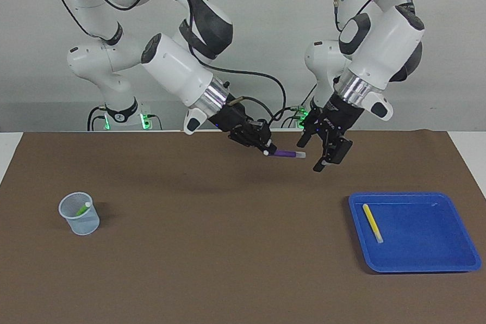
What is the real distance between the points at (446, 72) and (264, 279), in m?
1.696
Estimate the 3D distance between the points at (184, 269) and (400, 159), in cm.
83.9
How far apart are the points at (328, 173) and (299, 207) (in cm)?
18.5
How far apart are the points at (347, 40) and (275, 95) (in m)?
1.252
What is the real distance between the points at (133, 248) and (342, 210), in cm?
64.5
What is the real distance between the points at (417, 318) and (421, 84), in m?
1.511
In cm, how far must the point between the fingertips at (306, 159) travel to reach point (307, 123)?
8.4
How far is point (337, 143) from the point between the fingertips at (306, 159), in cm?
11.1
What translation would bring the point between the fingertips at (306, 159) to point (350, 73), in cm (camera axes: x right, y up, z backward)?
5.3, 15.3, 14.9
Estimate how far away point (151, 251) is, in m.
0.957
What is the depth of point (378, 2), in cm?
79.8
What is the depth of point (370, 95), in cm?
65.7
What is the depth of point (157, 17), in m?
1.516
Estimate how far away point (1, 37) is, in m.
1.554
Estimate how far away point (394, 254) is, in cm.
95.9
